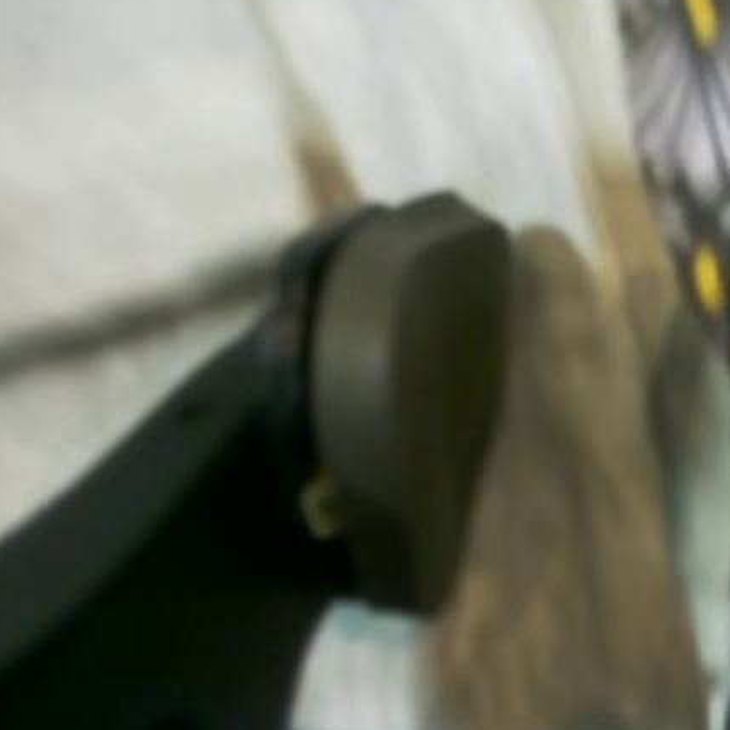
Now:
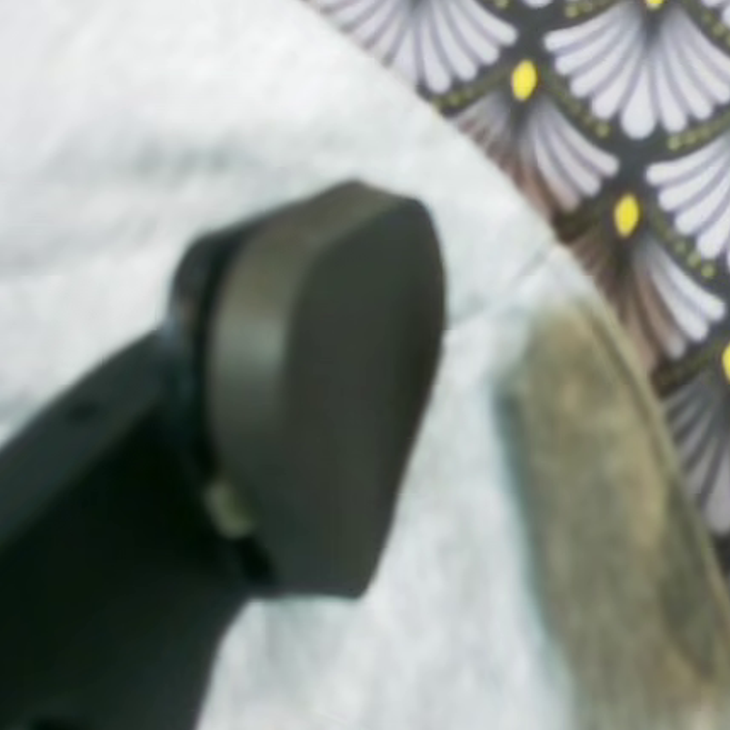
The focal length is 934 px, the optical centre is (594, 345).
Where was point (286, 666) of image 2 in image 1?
out of view
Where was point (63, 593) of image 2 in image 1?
on the gripper
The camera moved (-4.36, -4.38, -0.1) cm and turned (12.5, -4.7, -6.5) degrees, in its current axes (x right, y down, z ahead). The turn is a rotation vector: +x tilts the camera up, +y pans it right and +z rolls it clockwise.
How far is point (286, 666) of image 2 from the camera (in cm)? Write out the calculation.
In image 1: out of view, so can't triangulate
Depth by eye ≈ 13.4 cm
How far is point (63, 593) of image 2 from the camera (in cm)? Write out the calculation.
In image 1: it moves with the camera, so can't triangulate
Depth by eye ≈ 6.7 cm
